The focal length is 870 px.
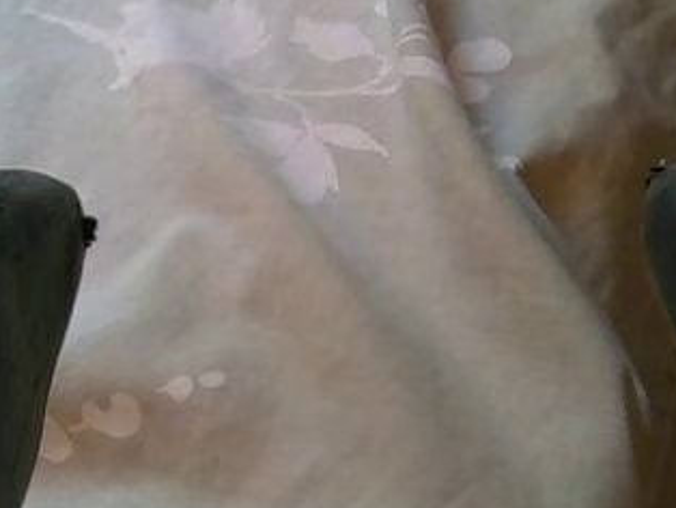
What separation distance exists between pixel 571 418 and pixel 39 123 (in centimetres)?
19.2

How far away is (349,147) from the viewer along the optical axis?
24.6 centimetres

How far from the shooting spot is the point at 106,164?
262 millimetres

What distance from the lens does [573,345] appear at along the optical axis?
0.19 meters

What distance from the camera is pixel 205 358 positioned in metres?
0.21

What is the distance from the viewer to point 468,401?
19.3 centimetres

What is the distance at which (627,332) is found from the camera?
0.759ft

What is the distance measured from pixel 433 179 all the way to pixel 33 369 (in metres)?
0.16

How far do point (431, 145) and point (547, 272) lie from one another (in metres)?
0.05

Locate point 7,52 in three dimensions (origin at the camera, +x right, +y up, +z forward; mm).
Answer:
(-117, 71, 305)

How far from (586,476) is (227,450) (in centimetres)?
8.0

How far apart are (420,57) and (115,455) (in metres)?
0.15

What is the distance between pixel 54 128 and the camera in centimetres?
27.6

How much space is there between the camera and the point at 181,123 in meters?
0.27

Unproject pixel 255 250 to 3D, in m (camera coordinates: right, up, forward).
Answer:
(-0.022, 0.001, 0.229)

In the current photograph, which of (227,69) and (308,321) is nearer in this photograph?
(308,321)

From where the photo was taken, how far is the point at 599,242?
0.769ft

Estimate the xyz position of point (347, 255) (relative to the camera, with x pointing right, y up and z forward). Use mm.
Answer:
(3, 0, 222)

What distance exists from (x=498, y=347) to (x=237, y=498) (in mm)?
69

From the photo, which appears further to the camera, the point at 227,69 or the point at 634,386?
the point at 227,69

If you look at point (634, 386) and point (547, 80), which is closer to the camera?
point (634, 386)
